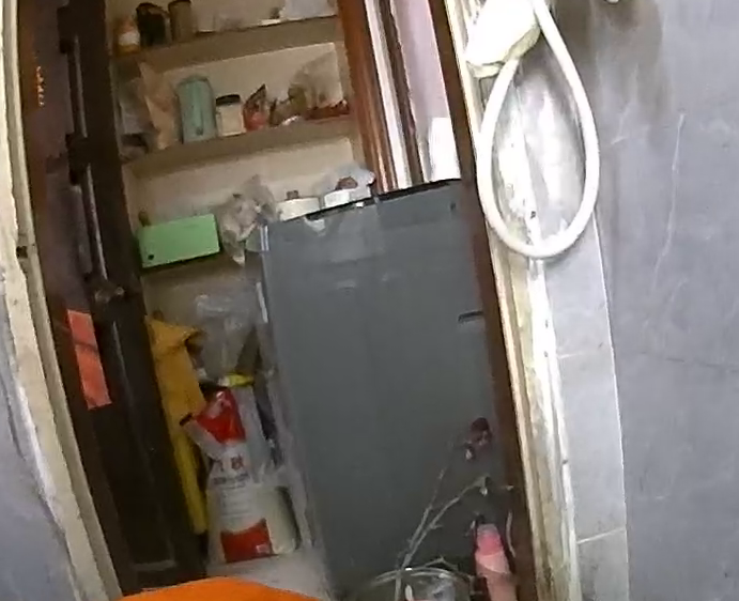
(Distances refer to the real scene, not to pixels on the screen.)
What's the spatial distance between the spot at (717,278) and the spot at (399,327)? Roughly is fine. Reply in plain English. About 0.7 metres apart.
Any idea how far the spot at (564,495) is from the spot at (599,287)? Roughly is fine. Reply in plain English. Around 0.3 metres, point to point.
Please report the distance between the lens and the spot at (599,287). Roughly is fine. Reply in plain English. It's roughly 0.9 metres from the lens.
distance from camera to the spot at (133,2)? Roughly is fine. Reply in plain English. It's 2.1 metres away.
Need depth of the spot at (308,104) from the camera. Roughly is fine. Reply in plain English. Looks like 2.2 metres.
